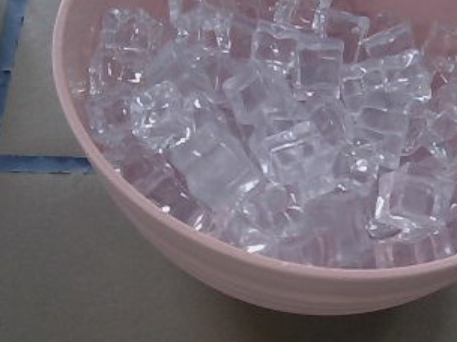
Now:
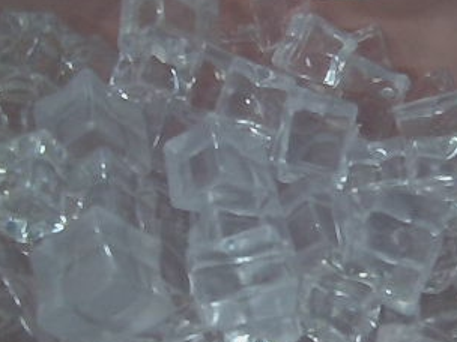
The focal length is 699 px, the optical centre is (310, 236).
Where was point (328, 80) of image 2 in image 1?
[315, 27]
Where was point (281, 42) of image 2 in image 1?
[278, 5]
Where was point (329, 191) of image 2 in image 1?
[333, 99]
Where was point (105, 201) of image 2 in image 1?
[209, 120]
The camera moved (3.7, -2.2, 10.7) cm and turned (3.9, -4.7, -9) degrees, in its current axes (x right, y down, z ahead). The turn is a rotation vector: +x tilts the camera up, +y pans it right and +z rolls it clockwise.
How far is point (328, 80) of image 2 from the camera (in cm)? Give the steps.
Match in image 1: (315, 27)
Lens distortion: small
Without the rotation = (315, 27) rotated by (-3.9, 4.7, 9) degrees = (400, 84)
Disparity in x = 400 − 328 = 72 px
Pixels from centre = 400 − 310 = 90 px
Depth = (focal length × move right − pixels from centre × move ahead) / disparity = (699 × 3.7 − 90 × 10.7) / 72 = (2586.3 − 963) / 72 = 1623.3 / 72 = 22.5 cm
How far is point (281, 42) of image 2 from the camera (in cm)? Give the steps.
Match in image 1: (278, 5)
Lens distortion: small
Without the rotation = (278, 5) rotated by (-3.9, 4.7, 9) degrees = (367, 59)
Disparity in x = 367 − 281 = 86 px
Pixels from centre = 367 − 310 = 57 px
Depth = (focal length × move right − pixels from centre × move ahead) / disparity = (699 × 3.7 − 57 × 10.7) / 86 = (2586.3 − 609.9) / 86 = 1976.4 / 86 = 23.0 cm
